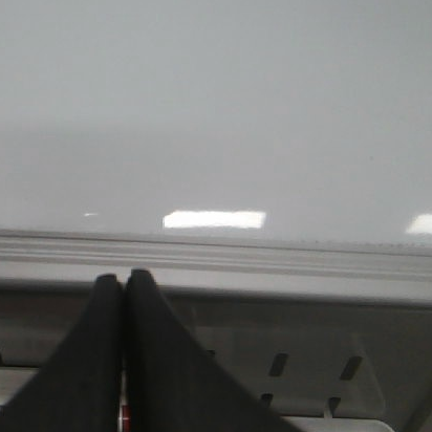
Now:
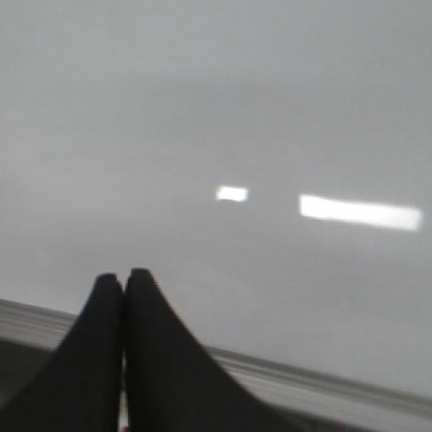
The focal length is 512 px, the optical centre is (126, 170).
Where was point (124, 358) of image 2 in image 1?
on the gripper
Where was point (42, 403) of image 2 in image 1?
on the gripper
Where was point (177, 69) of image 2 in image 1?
out of view
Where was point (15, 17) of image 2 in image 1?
out of view
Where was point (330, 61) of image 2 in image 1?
out of view
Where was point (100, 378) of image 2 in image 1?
on the gripper
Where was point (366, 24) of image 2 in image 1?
out of view
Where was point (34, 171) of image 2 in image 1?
out of view
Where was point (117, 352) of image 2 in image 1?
on the gripper
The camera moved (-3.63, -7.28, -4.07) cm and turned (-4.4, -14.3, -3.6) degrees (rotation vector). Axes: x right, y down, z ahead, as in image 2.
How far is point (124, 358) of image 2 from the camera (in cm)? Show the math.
In image 1: it moves with the camera, so can't triangulate
Depth: about 9.1 cm
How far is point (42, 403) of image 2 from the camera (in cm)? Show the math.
In image 1: it moves with the camera, so can't triangulate
Depth: about 6.6 cm
